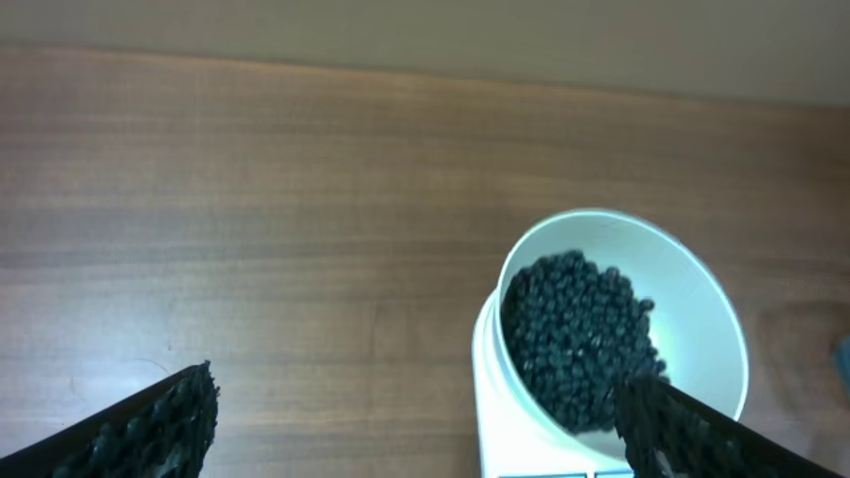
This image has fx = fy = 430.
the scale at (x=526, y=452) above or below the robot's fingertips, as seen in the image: Below
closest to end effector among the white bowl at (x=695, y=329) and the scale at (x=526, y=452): The scale
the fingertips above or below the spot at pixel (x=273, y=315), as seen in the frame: Below
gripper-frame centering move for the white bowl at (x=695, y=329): 19.5 cm right, then 12.3 cm down
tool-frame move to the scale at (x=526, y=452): 7.2 cm right, then 19.8 cm down, then 13.8 cm forward
